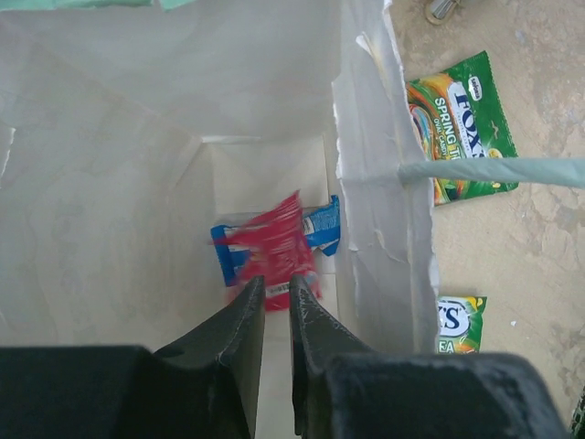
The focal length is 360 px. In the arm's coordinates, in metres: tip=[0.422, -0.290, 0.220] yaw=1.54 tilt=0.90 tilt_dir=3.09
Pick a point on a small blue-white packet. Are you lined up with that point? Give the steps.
Small blue-white packet: pixel (322, 224)
Going straight down, the gripper lands at: (280, 262)
Error right in the image ≈ 0.037 m
Error up in the image ≈ 0.035 m
Image right, in the arm's axes = (cos(yaw), sin(yaw)) = (cos(1.54), sin(1.54)) = (0.031, 1.000)
Image up, in the arm's axes = (-sin(yaw), cos(yaw)) = (-1.000, 0.031)
Move = error right × image right + error up × image up = 0.037 × (0.031, 1.000) + 0.035 × (-1.000, 0.031) = (-0.034, 0.038) m
New position = tip + move = (0.422, -0.290) + (-0.034, 0.038) = (0.388, -0.252) m
Distance to move = √((-0.034)² + 0.038²) = 0.051 m
Lined up (within 0.02 m)? 0.051 ≥ 0.02, so no
